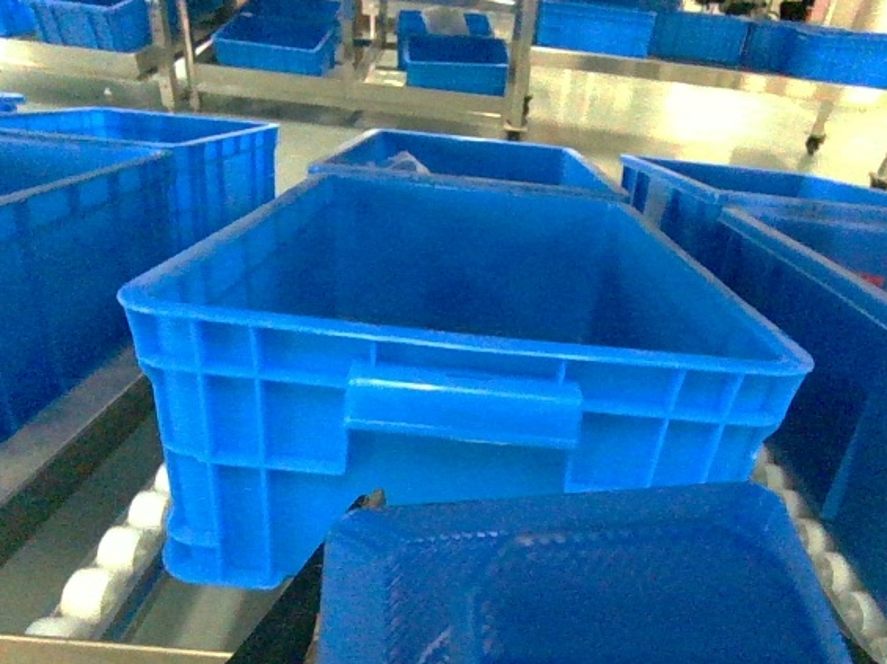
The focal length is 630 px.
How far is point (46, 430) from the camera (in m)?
0.429
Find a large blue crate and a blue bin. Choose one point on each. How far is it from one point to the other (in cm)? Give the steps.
Large blue crate: pixel (460, 347), depth ≈ 26.2 cm
Blue bin: pixel (474, 159), depth ≈ 109.0 cm
Difference in the image plane ≈ 37.0 cm
Depth difference = 109.0 − 26.2 = 82.8 cm
Distance = √(difference in the image plane² + depth difference²) = √(37.0² + 82.8²) = 90.7 cm
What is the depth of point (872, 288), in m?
0.415
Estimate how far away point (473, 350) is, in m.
0.263
